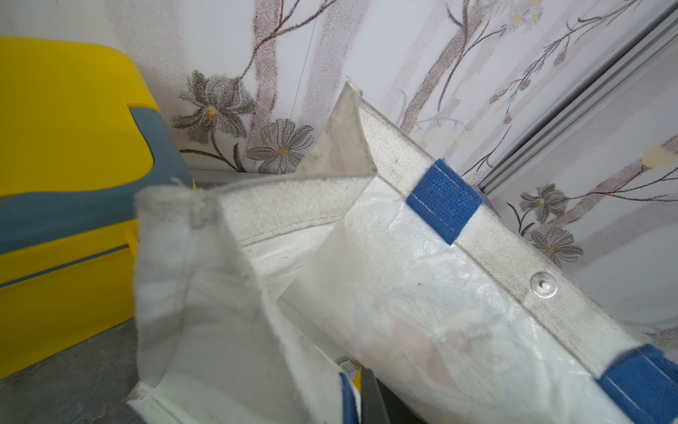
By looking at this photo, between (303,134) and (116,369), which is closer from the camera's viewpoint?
(116,369)

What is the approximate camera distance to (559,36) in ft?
1.372

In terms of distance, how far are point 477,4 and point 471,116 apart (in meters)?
0.231

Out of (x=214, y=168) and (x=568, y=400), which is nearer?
(x=568, y=400)

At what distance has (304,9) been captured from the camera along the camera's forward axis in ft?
0.866

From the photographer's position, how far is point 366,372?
0.279ft

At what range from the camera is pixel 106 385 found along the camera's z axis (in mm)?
196

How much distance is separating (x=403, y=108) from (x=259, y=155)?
10.36 inches

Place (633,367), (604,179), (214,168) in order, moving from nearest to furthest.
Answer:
1. (633,367)
2. (214,168)
3. (604,179)

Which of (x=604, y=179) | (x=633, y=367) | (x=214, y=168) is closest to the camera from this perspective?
(x=633, y=367)

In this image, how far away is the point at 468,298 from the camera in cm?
15.7

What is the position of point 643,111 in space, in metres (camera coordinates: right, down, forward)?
(0.564, -0.174, 0.430)

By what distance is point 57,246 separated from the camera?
129mm

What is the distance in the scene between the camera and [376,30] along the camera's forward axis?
30.9cm

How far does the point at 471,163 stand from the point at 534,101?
179mm

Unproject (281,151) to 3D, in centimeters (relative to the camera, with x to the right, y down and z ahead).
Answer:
(-9.4, -9.3, 41.0)

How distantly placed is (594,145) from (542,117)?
0.119 m

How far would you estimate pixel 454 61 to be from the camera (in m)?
0.394

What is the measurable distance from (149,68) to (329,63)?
0.655 feet

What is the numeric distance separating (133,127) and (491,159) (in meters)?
0.727

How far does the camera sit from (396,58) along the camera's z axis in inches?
13.91

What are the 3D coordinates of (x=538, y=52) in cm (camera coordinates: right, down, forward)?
(36.9, -27.5, 43.6)

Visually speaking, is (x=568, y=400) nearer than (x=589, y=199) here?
Yes
